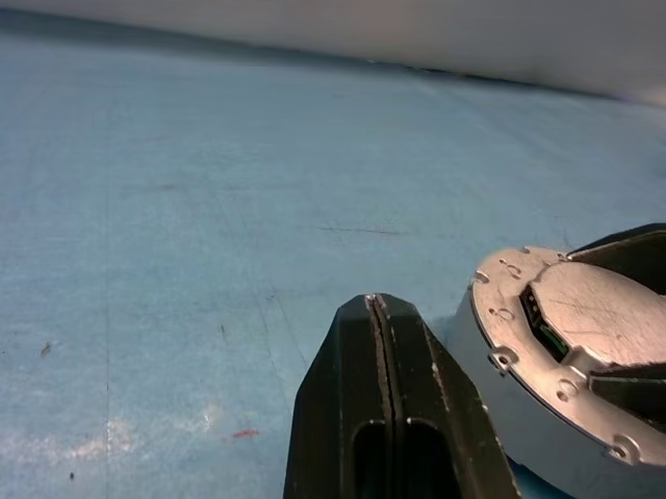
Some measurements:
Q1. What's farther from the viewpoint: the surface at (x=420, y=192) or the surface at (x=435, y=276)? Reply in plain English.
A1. That's the surface at (x=420, y=192).

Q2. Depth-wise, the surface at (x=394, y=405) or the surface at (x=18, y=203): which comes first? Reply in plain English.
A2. Should be the surface at (x=394, y=405).

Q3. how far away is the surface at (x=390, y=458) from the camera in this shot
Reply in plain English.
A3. Around 2.4 inches.

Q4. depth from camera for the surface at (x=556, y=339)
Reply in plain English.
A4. 4.8 inches or so.

